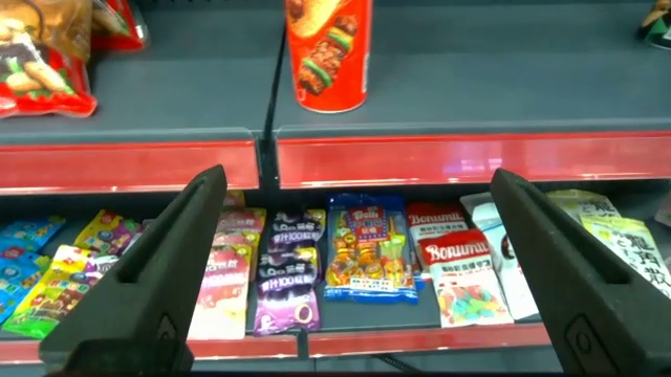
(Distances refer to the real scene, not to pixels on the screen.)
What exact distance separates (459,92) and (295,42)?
15.6cm

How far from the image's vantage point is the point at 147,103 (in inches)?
12.13

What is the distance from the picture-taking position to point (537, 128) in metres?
0.276

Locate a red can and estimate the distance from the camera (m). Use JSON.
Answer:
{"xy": [327, 52], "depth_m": 0.257}

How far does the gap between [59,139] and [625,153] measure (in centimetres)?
46.0

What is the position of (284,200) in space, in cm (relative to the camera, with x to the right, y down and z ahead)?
(-11.3, 0.9, 73.8)

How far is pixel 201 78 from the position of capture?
341 mm

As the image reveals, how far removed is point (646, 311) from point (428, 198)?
0.705 m

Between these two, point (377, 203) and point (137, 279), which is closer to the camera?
point (137, 279)

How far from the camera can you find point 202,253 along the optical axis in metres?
0.107

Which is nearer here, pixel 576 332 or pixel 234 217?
pixel 576 332

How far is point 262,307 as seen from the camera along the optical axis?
1.913 ft

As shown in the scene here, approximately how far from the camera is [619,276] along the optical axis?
0.083 meters

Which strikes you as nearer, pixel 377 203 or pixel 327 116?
pixel 327 116

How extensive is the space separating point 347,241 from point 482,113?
15.91 inches

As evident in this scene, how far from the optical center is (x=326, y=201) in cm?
71.8

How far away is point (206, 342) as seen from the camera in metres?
0.566

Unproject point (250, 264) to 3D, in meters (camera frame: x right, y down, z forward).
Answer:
(-0.157, 0.123, 0.621)
